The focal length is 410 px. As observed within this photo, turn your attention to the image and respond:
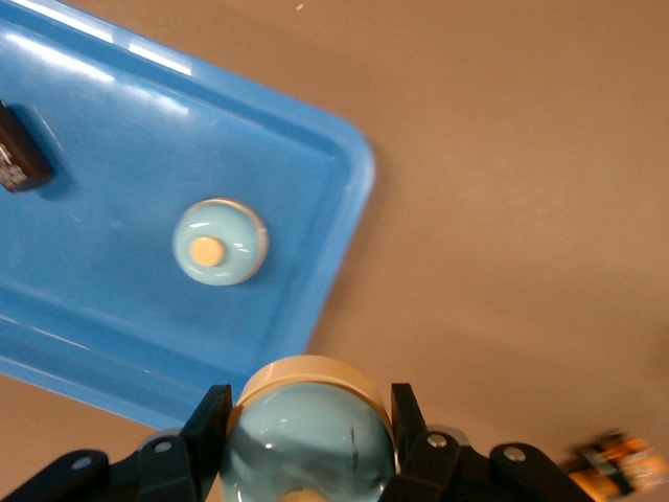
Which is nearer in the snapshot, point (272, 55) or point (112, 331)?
point (272, 55)

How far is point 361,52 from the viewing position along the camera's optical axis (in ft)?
0.922

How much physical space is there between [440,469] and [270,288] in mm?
230

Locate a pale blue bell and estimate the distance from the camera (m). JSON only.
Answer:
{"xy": [309, 435], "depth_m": 0.122}

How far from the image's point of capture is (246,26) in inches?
10.98

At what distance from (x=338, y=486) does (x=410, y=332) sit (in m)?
0.211

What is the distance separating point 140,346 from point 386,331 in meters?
0.199

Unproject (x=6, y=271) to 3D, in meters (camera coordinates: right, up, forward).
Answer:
(-0.260, -0.015, 0.316)

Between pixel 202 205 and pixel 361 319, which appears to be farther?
pixel 361 319

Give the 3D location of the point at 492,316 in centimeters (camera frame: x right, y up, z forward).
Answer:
(12.3, -5.0, 31.8)

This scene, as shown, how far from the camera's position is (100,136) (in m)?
0.292

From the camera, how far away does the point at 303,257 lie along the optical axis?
0.304m

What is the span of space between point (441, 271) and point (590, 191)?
0.123 metres

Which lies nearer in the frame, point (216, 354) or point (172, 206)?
point (172, 206)

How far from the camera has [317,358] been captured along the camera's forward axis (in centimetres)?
15.1

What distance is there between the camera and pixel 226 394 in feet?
0.482

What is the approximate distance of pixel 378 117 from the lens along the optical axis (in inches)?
11.39

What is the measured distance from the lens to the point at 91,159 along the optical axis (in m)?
0.296
